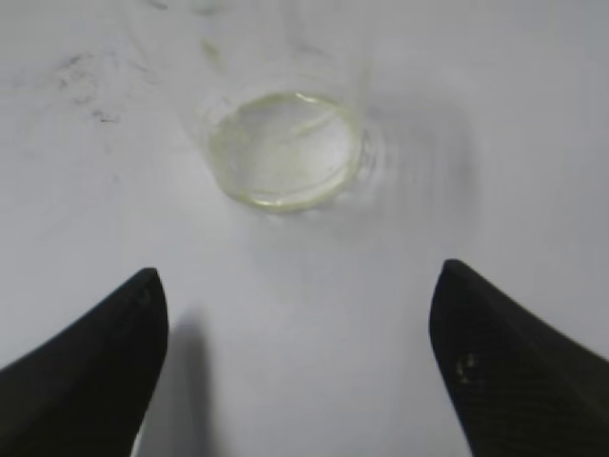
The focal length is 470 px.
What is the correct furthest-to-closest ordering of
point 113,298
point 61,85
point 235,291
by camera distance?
point 61,85 > point 235,291 > point 113,298

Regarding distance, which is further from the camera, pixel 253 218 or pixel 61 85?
pixel 61 85

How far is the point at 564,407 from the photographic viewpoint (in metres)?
0.071

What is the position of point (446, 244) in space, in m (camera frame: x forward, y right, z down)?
(0.131, 0.039, 0.009)

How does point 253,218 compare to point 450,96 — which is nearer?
point 253,218

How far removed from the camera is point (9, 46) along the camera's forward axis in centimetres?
19.5

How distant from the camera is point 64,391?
6.9cm

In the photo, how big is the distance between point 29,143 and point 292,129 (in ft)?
0.302

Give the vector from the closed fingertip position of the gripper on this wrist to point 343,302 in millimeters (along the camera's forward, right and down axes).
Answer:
(2, 11, -1)

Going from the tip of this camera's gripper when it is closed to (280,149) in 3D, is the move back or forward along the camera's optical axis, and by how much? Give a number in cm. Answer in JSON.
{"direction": "forward", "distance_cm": 3.3}

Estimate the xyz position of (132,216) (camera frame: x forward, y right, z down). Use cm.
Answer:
(14.4, -5.3, 0.2)

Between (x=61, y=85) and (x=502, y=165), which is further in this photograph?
(x=61, y=85)

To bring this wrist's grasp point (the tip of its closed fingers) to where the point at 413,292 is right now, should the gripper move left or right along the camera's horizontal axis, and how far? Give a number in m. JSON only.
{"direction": "right", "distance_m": 0.029}

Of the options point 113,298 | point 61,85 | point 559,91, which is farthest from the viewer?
point 61,85

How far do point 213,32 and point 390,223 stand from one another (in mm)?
112

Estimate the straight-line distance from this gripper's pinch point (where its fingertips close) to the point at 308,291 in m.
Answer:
0.006

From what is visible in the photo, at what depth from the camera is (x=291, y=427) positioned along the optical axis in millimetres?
108

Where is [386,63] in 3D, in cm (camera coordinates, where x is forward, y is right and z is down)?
(17.2, 2.9, -5.4)

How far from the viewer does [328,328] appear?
0.120m

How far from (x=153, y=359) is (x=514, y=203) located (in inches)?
4.18

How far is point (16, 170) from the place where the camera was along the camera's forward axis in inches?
6.19

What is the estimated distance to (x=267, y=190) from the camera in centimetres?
14.5

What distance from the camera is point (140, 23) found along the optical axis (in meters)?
0.197

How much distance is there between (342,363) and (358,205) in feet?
0.154

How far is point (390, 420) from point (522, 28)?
149 mm

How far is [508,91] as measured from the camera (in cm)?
16.0

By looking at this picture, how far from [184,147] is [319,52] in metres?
0.064
